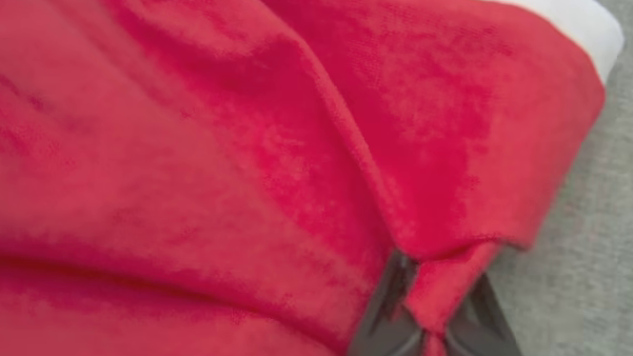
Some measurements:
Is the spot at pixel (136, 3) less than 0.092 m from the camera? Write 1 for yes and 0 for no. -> 0
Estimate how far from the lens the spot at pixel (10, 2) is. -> Measured from the camera, the spot at pixel (10, 2) is 0.154 m away.
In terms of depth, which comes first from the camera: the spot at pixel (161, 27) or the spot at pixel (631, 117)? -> Between the spot at pixel (161, 27) and the spot at pixel (631, 117), the one that comes first in depth is the spot at pixel (631, 117).
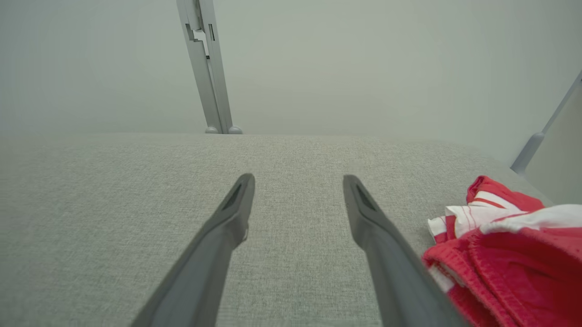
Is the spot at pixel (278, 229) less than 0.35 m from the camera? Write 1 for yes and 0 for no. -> 1
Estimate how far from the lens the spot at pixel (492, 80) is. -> Measured from the camera, the spot at pixel (492, 80) is 0.567 m away.
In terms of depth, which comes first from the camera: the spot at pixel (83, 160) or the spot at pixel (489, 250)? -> Between the spot at pixel (83, 160) and the spot at pixel (489, 250), the one that comes first in depth is the spot at pixel (489, 250).
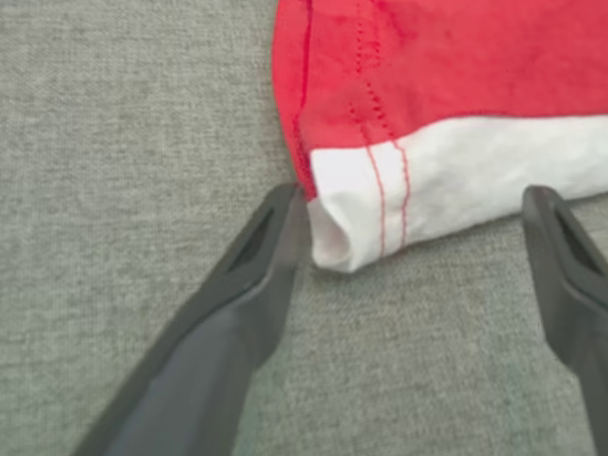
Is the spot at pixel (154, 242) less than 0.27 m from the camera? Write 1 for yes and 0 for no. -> 1
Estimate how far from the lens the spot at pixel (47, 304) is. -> Measured from the camera, the spot at pixel (47, 304) is 0.103 m away.
